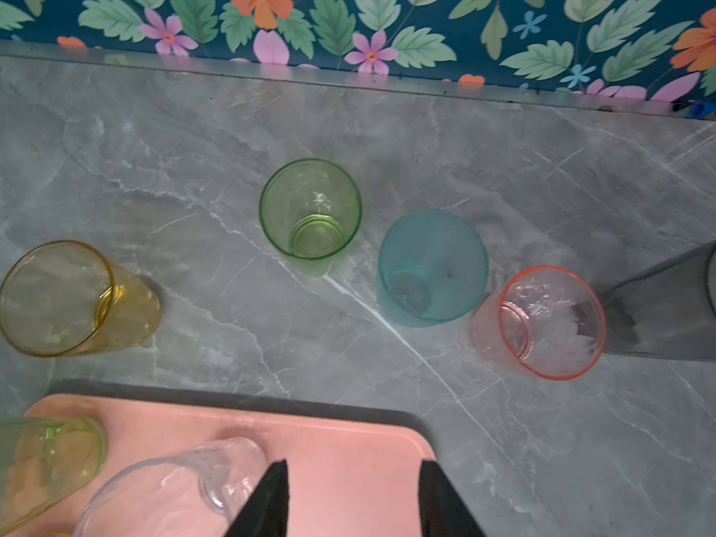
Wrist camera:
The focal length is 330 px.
To centre the pink translucent tumbler located at x=536, y=321 in view, should the wrist camera pan right or left?
Options: right | left
Answer: right
For someone standing in front of the camera and facing it, is the pink translucent tumbler located at x=536, y=321 to their right or left?
Options: left | right
Answer: left
